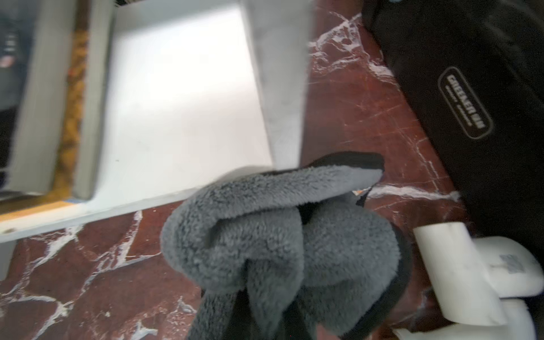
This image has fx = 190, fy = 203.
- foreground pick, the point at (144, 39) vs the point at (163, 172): The point at (163, 172)
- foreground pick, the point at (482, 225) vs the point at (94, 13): The point at (94, 13)
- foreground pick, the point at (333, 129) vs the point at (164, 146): The point at (164, 146)
